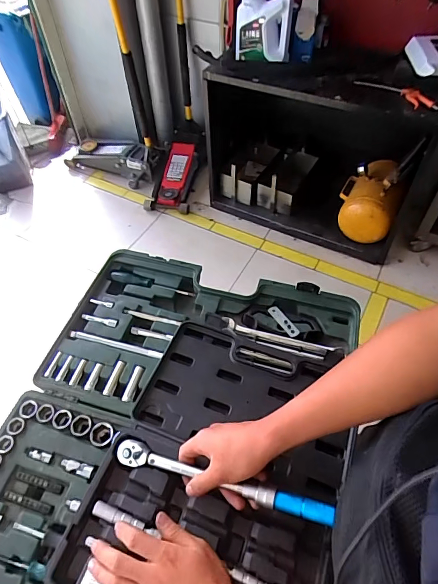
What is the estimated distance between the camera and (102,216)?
81.72 inches

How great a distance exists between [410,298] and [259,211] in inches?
34.29

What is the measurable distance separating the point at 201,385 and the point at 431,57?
1476mm

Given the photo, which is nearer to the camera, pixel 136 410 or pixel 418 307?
pixel 136 410

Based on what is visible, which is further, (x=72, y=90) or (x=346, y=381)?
(x=72, y=90)

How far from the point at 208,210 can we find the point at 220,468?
1.784 m

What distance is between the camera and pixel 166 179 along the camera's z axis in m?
2.156

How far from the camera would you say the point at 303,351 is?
27.73 inches

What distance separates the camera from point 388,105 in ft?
4.454

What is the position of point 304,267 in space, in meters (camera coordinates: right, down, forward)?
(0.436, -0.124, 1.936)

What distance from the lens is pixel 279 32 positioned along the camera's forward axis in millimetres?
1441

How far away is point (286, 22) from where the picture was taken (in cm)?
138.5

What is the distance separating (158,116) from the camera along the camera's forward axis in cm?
227.8

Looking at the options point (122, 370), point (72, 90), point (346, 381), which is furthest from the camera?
point (72, 90)

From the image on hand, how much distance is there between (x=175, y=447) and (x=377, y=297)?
1.472 meters

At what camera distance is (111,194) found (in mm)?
2235

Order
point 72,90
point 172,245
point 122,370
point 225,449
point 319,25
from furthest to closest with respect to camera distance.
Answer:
point 72,90 > point 172,245 > point 319,25 > point 122,370 > point 225,449

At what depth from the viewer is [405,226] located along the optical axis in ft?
5.964

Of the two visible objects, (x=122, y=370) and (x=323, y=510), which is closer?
(x=323, y=510)

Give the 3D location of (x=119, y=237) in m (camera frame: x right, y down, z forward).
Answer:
(-0.518, -0.284, 1.984)

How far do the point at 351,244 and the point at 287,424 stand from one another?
1.560 m

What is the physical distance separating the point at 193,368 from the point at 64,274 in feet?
4.658

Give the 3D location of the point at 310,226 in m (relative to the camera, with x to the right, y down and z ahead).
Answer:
(0.478, -0.343, 1.986)
